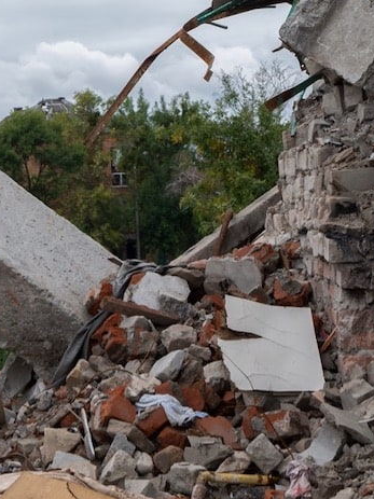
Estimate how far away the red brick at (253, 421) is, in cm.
748.8
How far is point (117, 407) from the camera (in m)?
7.605
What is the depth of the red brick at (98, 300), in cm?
892.2
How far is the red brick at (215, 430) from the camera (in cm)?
752.3
